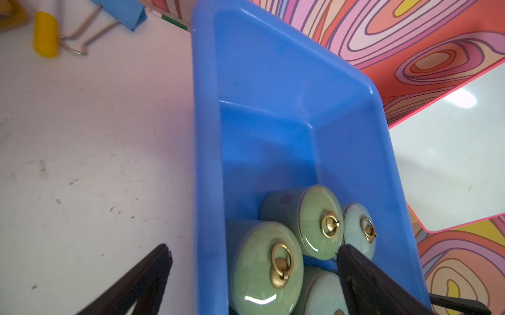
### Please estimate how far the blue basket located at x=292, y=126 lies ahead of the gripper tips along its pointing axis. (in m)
0.268 m forward.

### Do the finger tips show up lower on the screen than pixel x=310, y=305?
No.

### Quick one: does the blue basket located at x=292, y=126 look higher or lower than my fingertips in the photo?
In the photo, the blue basket located at x=292, y=126 appears higher than the fingertips.

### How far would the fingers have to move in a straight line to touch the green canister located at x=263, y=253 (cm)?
Around 6.1 cm to the green canister located at x=263, y=253.

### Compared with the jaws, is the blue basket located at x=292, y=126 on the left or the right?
Easy: right.

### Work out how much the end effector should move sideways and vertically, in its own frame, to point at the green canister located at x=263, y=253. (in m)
To line the gripper up with the green canister located at x=263, y=253 in its own frame, it should move 0.009 m right and 0.049 m down.

